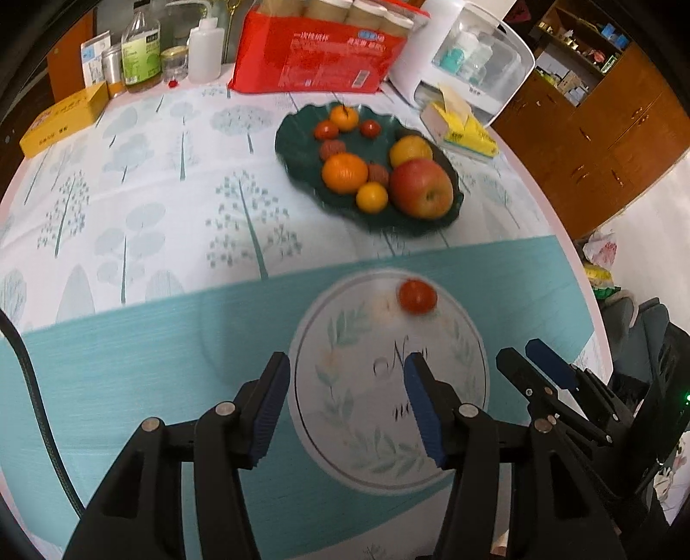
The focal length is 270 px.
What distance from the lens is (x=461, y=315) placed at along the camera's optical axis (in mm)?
262

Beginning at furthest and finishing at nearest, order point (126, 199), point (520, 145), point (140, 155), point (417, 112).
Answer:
point (520, 145), point (417, 112), point (140, 155), point (126, 199)

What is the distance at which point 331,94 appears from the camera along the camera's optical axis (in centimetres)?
37.6

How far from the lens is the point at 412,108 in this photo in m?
0.443

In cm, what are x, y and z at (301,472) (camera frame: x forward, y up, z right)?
(16.2, -13.4, -3.1)

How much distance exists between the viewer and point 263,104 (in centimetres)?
31.3

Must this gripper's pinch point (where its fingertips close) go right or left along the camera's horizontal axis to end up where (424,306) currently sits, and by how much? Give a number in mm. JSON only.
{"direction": "right", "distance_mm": 71}

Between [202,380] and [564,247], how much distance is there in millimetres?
683

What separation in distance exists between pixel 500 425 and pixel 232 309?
0.191m

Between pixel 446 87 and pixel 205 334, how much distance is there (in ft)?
1.707

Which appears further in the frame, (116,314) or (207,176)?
(207,176)

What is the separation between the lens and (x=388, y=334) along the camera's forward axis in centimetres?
22.7

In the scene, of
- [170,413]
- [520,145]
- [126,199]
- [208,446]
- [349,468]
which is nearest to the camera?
[208,446]

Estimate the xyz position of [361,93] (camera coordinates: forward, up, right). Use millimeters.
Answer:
(404, 383, 34)

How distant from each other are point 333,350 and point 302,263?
0.080m

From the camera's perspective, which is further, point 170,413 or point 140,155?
point 140,155

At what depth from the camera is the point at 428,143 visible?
31.4 centimetres

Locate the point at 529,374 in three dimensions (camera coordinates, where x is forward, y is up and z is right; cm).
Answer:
(13.5, -5.4, 12.1)

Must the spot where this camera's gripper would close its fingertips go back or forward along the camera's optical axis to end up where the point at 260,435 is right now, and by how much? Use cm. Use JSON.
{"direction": "back", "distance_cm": 5.7}

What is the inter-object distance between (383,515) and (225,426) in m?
0.187

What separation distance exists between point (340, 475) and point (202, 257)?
21.0 centimetres

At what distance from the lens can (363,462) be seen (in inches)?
6.99

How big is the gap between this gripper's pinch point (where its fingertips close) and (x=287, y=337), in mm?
82

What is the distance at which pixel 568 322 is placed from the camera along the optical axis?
1.118ft

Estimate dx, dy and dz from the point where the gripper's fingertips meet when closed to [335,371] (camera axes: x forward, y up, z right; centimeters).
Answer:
(7.1, -2.7, -0.6)

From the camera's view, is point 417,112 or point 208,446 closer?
point 208,446

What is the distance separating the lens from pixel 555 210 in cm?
134.7
